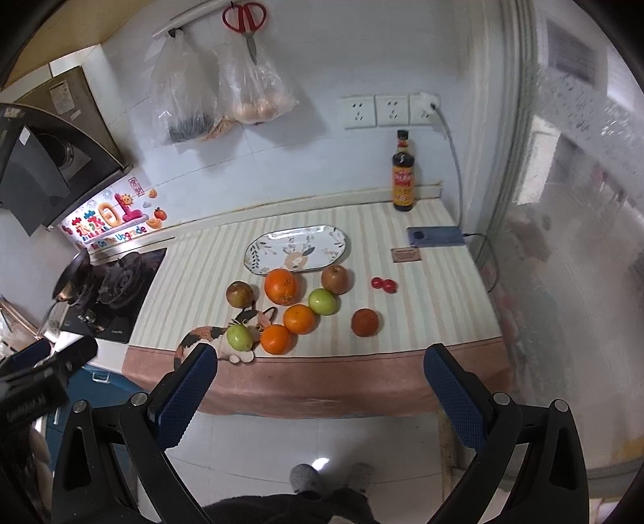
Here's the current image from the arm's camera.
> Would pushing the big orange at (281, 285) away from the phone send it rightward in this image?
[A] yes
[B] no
B
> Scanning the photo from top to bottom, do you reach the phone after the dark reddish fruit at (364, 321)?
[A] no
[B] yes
A
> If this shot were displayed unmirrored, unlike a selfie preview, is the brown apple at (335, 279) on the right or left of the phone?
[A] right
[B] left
B
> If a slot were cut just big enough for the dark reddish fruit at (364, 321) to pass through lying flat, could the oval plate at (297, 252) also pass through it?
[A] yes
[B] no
B
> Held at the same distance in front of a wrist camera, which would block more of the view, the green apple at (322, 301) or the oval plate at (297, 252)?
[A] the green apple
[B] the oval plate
B
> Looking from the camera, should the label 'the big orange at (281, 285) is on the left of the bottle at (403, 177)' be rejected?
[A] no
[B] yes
A
